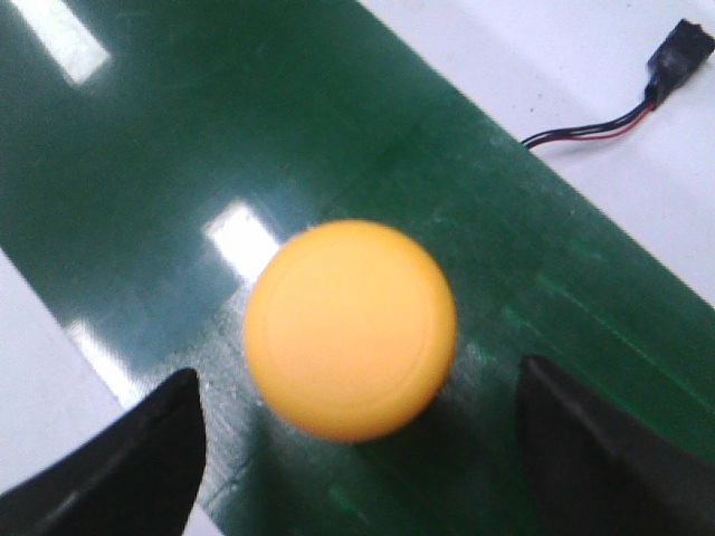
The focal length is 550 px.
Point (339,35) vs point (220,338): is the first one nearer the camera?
No.
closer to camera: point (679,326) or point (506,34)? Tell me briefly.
Point (679,326) is nearer the lens.
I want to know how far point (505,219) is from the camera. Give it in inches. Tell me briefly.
Looks like 6.8 in.
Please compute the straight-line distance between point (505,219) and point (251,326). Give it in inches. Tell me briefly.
About 4.0 in, straight-line.
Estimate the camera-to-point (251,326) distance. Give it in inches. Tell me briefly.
It's about 3.9 in away.
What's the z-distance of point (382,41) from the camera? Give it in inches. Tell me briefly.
It's roughly 7.6 in from the lens.
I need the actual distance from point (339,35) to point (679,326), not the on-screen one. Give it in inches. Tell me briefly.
5.7 in or so.
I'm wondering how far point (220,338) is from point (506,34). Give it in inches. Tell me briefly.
Roughly 8.2 in in a straight line.
